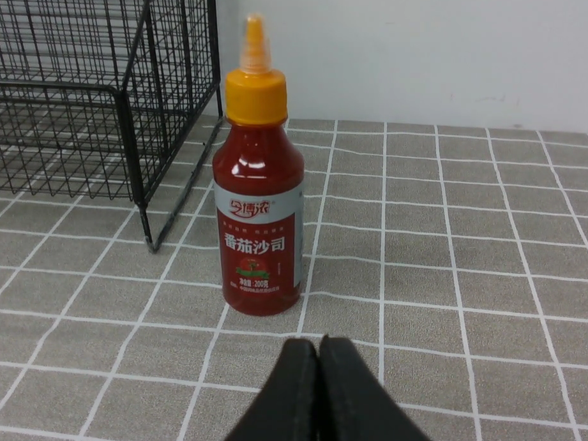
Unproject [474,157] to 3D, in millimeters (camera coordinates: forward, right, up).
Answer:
(516, 161, 56)

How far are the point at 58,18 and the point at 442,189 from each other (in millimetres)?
388

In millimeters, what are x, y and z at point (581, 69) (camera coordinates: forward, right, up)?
(528, 260, 137)

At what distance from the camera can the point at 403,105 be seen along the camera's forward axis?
570mm

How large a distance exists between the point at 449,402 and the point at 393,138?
11.96 inches

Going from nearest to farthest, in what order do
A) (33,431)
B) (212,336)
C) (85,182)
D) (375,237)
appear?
1. (33,431)
2. (212,336)
3. (375,237)
4. (85,182)

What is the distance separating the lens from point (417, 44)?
53.3 cm

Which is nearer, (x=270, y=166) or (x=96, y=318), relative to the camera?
(x=270, y=166)

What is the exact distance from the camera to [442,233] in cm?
42.1

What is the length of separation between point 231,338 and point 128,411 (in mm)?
69

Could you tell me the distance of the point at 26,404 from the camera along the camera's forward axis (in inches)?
11.69

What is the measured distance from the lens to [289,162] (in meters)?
0.307

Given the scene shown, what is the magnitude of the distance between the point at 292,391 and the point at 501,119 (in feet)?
1.738

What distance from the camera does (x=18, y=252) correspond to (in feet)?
1.321

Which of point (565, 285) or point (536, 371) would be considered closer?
point (536, 371)

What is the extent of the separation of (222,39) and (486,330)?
36.6 cm

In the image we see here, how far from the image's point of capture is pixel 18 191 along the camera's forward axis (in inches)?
18.43

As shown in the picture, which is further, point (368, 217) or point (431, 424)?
point (368, 217)

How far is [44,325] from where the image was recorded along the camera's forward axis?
344mm

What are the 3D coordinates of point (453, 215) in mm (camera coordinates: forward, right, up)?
(440, 122, 4)

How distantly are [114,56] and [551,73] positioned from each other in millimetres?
412

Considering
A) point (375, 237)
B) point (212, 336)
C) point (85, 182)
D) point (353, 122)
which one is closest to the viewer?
point (212, 336)

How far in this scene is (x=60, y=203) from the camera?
45.4 centimetres
